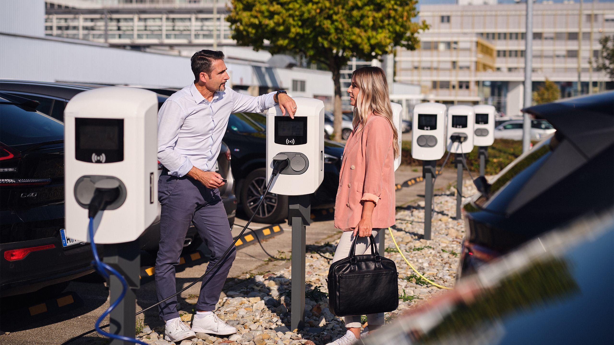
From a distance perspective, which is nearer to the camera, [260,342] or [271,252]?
[260,342]

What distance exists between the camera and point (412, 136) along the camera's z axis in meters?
7.88

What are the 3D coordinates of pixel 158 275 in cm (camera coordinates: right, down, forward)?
(-99, 69, 382)

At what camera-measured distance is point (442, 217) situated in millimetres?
9445

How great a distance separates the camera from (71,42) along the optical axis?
80.0 ft

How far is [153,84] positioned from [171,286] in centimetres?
2598

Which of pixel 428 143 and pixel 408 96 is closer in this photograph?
pixel 428 143

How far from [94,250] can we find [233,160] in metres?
5.79

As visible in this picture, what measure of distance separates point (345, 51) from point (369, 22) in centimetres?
170

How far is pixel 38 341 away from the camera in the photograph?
3957 millimetres

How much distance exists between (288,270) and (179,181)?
2392 millimetres

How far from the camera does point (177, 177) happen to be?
375 centimetres

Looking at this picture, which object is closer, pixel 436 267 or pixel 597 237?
pixel 597 237

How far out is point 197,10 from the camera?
224 ft

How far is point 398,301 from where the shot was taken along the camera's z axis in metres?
3.48

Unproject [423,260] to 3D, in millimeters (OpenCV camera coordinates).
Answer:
(1341, 1008, 6594)

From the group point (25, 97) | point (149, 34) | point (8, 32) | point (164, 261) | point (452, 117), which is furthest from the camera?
point (149, 34)

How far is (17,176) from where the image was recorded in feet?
12.4

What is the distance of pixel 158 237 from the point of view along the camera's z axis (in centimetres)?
505

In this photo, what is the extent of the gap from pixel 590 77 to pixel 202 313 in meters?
52.9

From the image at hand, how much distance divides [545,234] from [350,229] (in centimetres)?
200

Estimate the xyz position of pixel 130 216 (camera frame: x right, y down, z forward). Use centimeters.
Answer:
(-73, 18, 239)

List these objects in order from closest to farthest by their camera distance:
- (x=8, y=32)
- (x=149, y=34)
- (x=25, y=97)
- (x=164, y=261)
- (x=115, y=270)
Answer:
(x=115, y=270) → (x=164, y=261) → (x=25, y=97) → (x=8, y=32) → (x=149, y=34)
